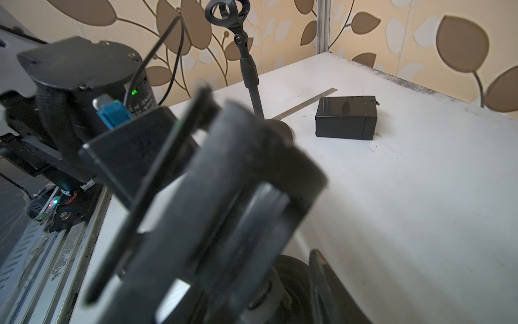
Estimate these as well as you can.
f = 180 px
What is the depth value of the complete microphone stand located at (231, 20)? Round it. Don't use digits.
Answer: ten inches
What's the distance from the claw tips to the black box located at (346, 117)? Round it. Don't use digits.
Answer: eleven inches
right of the claw: the complete microphone stand? Write 1 for yes and 0 for no.
Answer: 0
